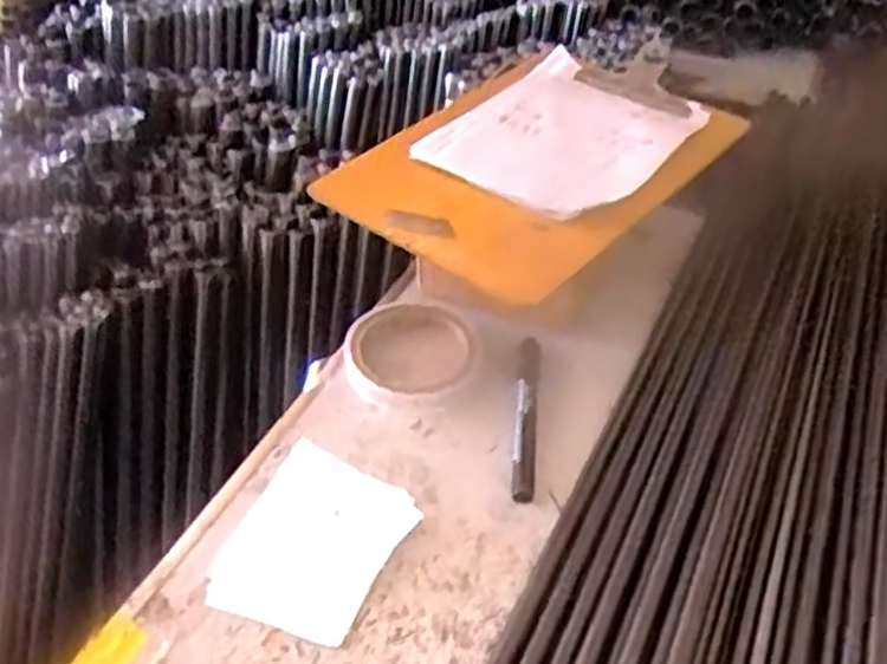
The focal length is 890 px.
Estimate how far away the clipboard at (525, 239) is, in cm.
63.7
